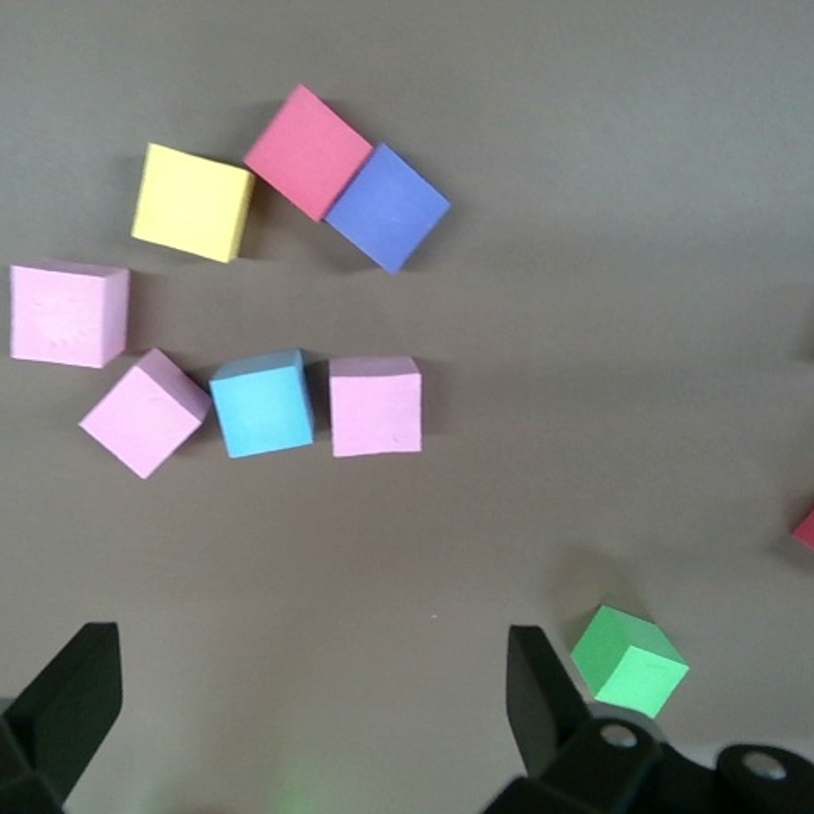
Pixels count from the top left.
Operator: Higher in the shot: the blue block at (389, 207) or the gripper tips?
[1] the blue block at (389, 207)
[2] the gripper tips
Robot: [1] the blue block at (389, 207)
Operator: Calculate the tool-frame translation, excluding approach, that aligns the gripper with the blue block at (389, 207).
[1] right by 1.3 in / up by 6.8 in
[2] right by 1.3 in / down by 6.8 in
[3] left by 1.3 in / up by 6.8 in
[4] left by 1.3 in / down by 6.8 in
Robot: [1] right by 1.3 in / up by 6.8 in
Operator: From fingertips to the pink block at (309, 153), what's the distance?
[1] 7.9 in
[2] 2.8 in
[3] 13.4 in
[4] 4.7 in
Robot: [3] 13.4 in
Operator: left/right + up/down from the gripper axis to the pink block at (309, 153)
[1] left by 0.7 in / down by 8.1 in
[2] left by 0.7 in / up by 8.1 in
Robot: [2] left by 0.7 in / up by 8.1 in
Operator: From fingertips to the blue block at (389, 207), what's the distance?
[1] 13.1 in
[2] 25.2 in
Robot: [1] 13.1 in
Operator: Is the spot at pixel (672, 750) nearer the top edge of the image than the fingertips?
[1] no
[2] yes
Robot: [1] no
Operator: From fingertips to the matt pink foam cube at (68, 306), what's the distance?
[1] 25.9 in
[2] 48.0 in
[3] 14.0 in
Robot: [3] 14.0 in
